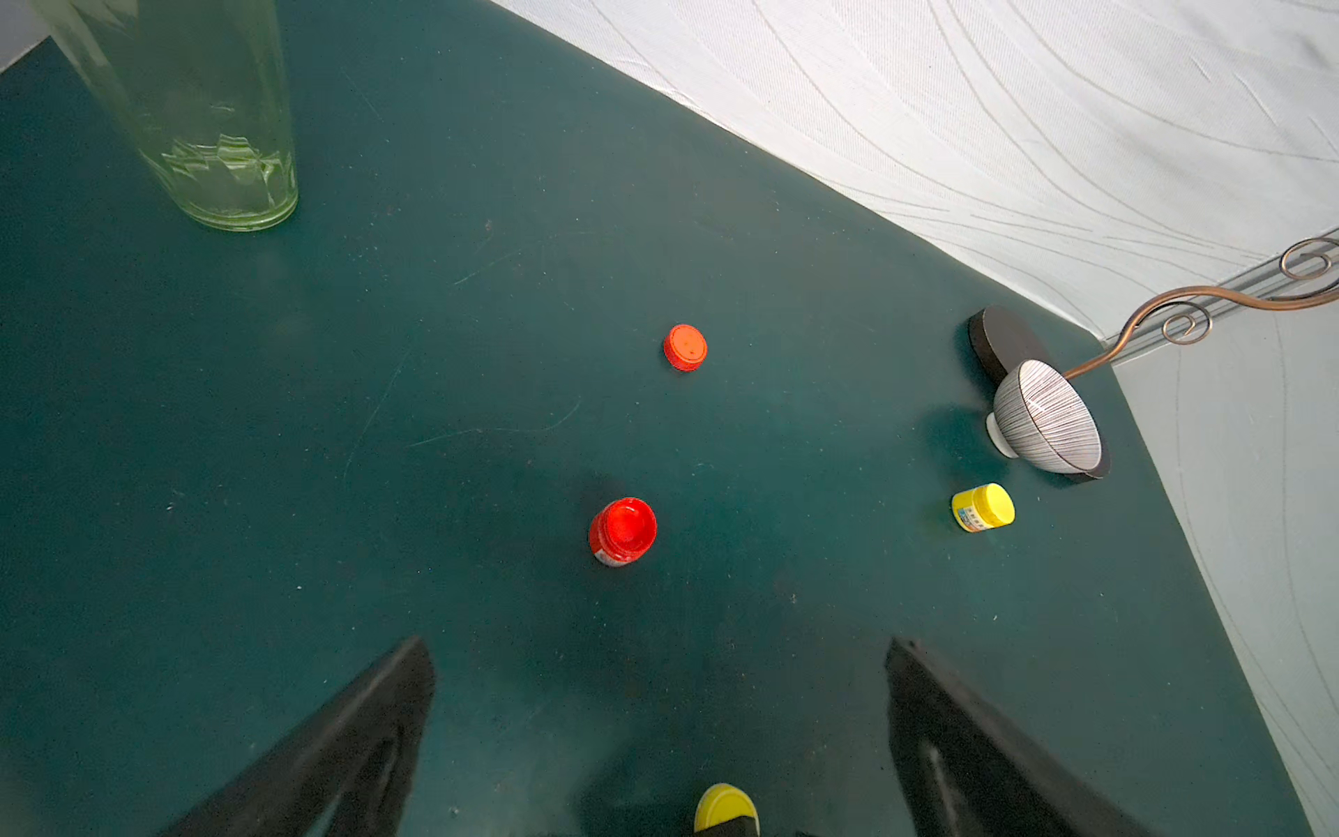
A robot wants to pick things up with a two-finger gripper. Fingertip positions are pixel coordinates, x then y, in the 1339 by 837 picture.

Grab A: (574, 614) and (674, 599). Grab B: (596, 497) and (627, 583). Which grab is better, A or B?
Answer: B

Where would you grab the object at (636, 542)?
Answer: [[593, 495], [640, 576]]

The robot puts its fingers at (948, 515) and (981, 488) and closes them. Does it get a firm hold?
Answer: Yes

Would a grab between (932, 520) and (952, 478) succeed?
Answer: No

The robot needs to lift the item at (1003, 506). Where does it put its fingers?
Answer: [[958, 481], [985, 543]]

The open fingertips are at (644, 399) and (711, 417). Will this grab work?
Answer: No

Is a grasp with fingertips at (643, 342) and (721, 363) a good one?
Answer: Yes

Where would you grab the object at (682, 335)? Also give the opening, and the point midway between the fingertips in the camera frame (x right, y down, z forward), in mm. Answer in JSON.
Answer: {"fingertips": [[658, 327], [709, 375]], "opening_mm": 53, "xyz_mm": [16, -39, 366]}

